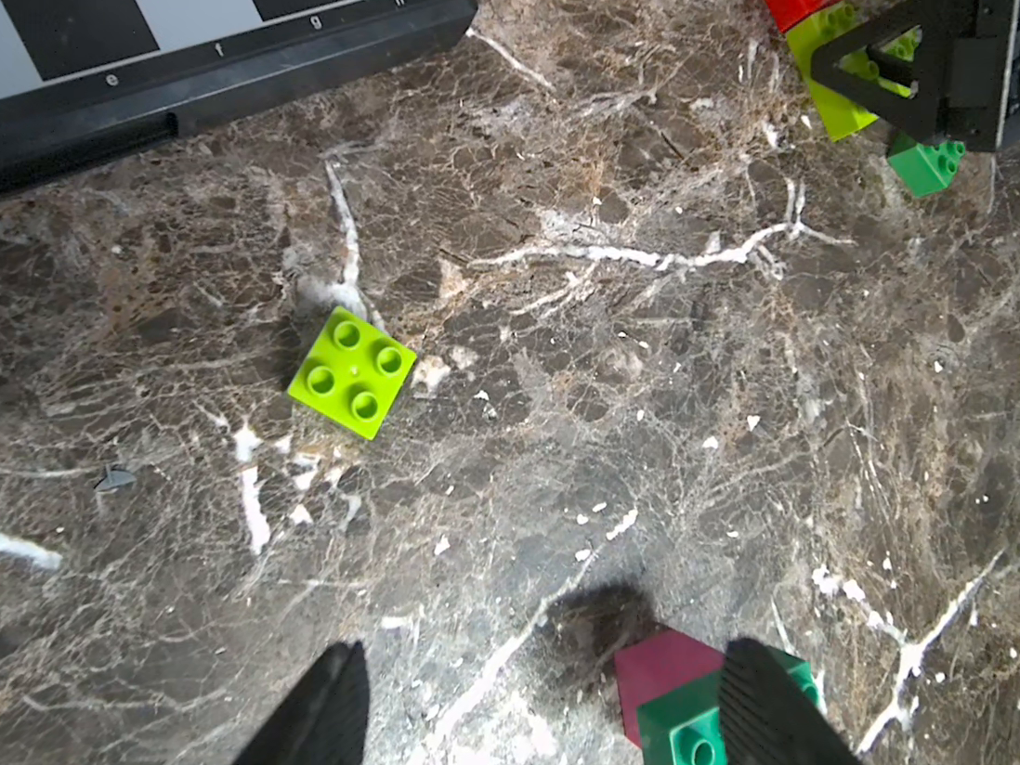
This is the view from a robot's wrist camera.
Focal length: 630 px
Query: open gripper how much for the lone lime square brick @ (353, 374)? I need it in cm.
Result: Close to 3.2 centimetres.
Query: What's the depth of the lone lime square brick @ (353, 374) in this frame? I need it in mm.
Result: Roughly 208 millimetres.
